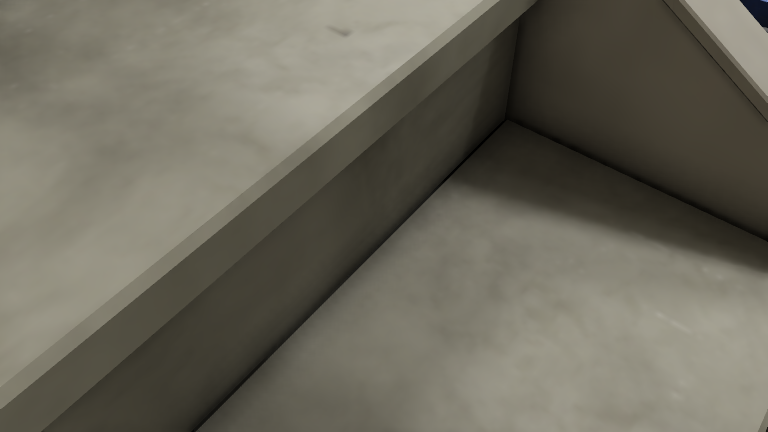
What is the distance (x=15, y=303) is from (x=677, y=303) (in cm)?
43.1

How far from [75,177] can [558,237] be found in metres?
0.360

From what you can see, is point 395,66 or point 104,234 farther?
point 395,66

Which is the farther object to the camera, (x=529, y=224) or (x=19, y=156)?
(x=529, y=224)

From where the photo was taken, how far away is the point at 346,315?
1.497 ft

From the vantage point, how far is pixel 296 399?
416mm

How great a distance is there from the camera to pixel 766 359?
41.9cm

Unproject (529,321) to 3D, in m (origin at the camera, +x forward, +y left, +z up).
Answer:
(0.446, -0.110, -0.079)

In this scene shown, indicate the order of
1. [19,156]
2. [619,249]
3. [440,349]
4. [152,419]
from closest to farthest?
1. [19,156]
2. [152,419]
3. [440,349]
4. [619,249]

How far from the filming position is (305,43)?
0.382 metres

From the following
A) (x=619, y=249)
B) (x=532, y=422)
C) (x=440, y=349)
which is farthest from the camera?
(x=619, y=249)

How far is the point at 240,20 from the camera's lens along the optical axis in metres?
0.402

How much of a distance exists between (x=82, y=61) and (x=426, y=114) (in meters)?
0.240

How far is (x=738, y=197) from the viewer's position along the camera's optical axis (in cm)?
48.1

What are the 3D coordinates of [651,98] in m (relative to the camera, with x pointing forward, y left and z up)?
(0.476, -0.215, 0.094)

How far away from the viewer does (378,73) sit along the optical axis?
0.359 meters

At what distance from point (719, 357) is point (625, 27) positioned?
0.828ft

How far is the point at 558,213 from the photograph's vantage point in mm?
510

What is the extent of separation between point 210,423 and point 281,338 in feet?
0.252

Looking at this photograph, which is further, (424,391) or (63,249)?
(424,391)

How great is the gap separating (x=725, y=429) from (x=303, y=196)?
1.032 ft

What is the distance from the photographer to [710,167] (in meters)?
0.480

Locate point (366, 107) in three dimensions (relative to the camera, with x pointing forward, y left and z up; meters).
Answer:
(0.346, 0.010, 0.063)
